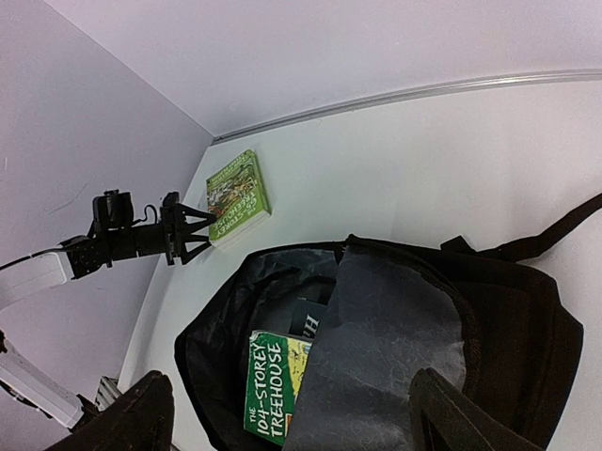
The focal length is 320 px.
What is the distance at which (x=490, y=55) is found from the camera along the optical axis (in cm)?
41.6

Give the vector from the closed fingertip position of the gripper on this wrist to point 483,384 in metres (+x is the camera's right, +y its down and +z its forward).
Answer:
(0.147, 0.074, 0.111)

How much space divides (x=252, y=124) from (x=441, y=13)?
55.5cm

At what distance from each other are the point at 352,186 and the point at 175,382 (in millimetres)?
492

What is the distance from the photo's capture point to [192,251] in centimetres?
60.2

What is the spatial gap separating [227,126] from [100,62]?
401 millimetres

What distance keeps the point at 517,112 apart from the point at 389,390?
1.399 feet

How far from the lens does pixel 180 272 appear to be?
0.700 meters

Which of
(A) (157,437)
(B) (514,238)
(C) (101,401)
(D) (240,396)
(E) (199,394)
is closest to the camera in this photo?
(A) (157,437)

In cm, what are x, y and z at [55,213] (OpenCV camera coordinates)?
(-54.0, -2.8, 59.6)

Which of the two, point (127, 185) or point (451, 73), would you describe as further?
point (127, 185)

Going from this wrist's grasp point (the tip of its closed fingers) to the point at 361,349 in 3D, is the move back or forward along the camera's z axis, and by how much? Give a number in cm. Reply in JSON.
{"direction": "forward", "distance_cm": 13.5}

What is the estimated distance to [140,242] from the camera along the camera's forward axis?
1.727 ft

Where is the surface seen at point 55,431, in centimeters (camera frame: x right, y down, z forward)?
(-59.6, 51.5, 54.3)

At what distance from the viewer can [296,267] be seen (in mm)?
424

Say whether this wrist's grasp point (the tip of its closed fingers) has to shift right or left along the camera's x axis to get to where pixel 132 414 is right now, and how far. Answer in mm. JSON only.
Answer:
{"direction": "left", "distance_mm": 46}

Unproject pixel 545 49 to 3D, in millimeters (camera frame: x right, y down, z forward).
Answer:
(397, -280, 352)

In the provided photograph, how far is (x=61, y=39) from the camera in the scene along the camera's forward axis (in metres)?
0.566

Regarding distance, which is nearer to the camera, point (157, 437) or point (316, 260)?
point (157, 437)

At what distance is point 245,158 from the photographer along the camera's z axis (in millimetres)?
698

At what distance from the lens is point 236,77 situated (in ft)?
2.205

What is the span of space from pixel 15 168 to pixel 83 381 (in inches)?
20.64

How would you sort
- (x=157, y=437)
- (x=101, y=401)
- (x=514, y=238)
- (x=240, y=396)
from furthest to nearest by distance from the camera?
(x=101, y=401)
(x=240, y=396)
(x=514, y=238)
(x=157, y=437)

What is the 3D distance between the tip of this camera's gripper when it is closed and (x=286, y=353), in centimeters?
25.3

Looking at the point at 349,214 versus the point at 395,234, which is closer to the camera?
the point at 395,234

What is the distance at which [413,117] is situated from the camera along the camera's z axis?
19.59 inches

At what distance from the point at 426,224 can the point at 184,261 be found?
431 millimetres
